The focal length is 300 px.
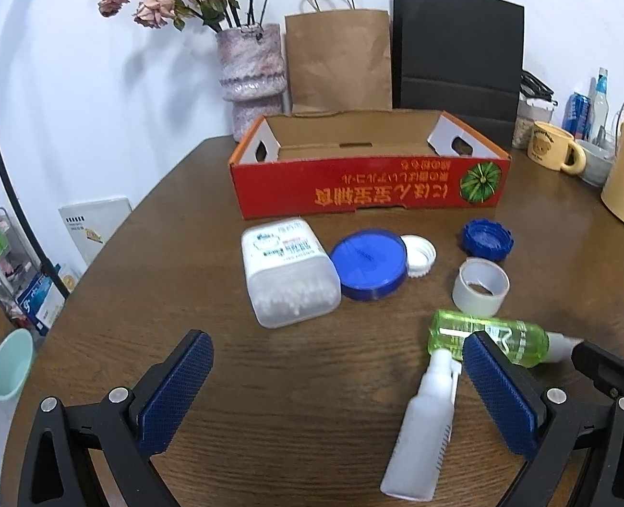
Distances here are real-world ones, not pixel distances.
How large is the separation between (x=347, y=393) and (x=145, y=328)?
176 mm

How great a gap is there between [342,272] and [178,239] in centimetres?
20.1

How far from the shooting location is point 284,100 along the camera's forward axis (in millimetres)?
575

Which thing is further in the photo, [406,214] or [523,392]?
[406,214]

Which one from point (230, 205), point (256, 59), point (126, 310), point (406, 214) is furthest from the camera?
point (256, 59)

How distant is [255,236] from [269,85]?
37.2 centimetres

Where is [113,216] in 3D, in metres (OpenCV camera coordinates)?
(-0.665, -0.117, 0.819)

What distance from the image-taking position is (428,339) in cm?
17.8

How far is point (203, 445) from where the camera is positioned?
5.84 inches

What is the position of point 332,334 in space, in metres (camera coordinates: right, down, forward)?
(0.015, 0.059, 0.209)

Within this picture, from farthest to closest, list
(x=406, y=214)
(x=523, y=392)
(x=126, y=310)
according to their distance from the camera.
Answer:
(x=406, y=214) > (x=126, y=310) > (x=523, y=392)

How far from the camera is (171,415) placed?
7.2cm

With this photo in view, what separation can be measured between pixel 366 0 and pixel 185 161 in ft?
1.60

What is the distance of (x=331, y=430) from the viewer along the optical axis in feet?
0.51

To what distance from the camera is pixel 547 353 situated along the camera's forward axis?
5.73 inches

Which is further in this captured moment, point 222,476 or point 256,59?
point 256,59

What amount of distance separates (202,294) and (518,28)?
2.164ft

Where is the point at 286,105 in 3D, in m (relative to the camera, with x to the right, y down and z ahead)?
(-0.061, -0.320, 0.587)

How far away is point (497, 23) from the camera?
0.33m

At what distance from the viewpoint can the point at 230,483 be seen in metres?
0.13

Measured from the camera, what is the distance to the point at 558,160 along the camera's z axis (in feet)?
1.32

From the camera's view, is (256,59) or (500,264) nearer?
(500,264)

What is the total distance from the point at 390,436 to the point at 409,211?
0.25m
